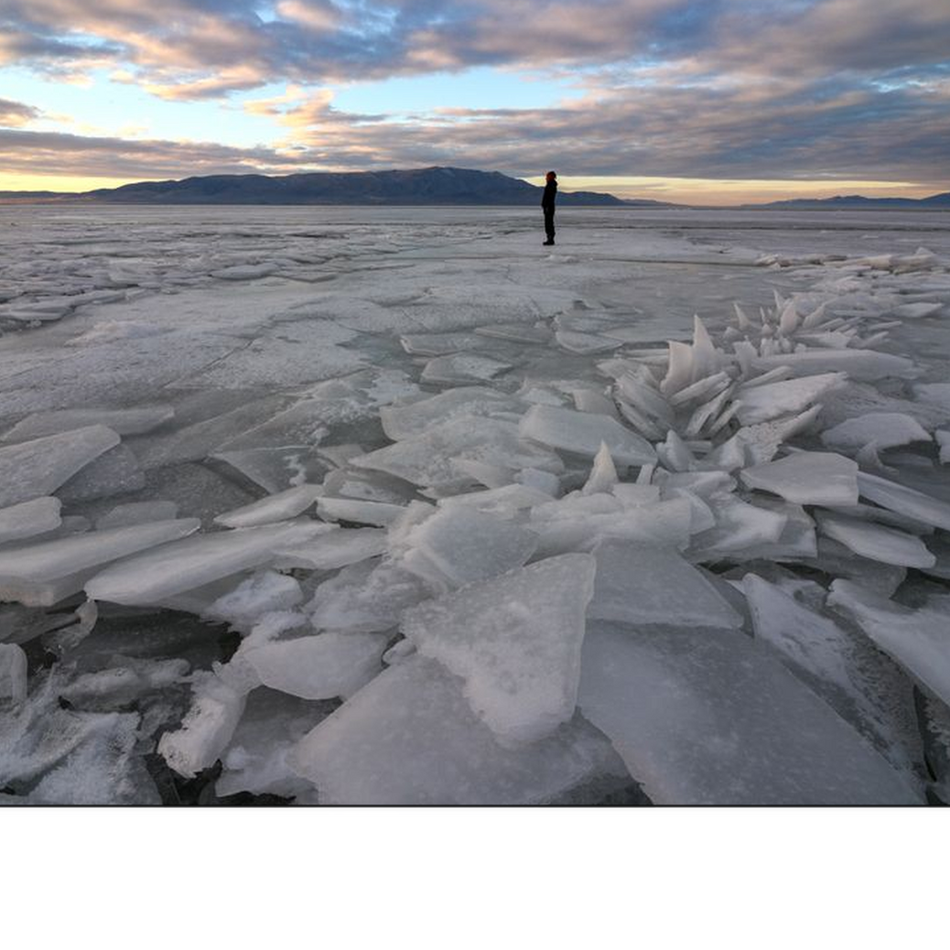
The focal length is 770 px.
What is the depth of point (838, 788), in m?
1.25
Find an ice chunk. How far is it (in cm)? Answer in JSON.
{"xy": [724, 724], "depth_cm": 130.0}
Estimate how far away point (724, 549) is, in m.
1.72
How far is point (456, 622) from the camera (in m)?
1.46
